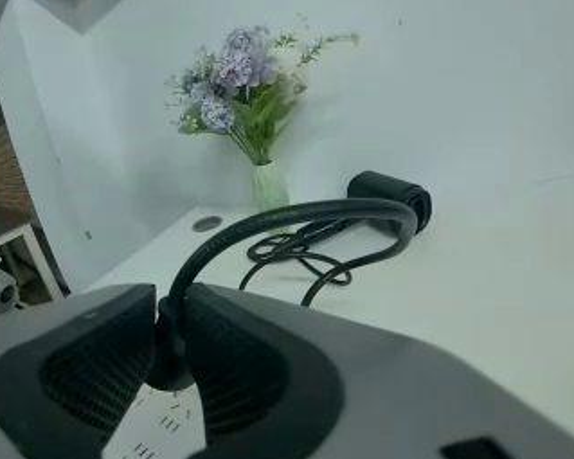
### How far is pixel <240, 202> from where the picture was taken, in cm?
It's 63.8 cm away.

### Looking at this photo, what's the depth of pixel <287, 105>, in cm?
Depth: 39.9 cm.

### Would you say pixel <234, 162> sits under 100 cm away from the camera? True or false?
true

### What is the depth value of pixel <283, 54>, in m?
It's about 0.323 m away.

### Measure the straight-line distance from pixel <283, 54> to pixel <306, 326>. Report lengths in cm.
That's roughly 34.8 cm.

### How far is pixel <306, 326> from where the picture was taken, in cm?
Depth: 8.8 cm.

